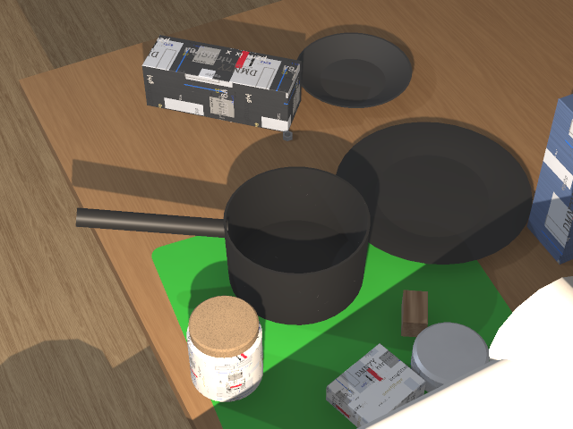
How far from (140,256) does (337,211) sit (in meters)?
0.250

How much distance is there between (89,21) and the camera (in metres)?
2.723

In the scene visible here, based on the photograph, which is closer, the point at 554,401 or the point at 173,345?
the point at 554,401

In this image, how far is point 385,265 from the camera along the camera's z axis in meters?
1.336

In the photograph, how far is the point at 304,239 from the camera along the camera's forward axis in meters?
1.359

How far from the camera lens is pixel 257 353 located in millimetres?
1166

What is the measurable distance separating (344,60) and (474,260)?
41.7 cm

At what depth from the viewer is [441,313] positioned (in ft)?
4.222

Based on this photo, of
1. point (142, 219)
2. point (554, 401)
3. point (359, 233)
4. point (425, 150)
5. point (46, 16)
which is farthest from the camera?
point (46, 16)

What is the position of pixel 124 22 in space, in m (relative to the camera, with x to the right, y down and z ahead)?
(-0.402, -0.478, 2.718)

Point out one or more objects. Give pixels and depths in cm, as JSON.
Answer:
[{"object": "plate", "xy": [438, 192], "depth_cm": 141.4}, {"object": "block", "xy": [414, 313], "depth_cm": 125.0}]

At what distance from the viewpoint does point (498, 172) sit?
142.9 cm

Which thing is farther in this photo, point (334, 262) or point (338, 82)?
point (338, 82)

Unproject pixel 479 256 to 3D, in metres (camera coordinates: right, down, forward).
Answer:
(0.235, 0.051, 1.327)

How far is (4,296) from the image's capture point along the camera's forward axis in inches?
84.08

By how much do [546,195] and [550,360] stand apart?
56.9cm

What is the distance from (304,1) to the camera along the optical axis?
1.697m

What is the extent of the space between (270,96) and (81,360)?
80.6cm
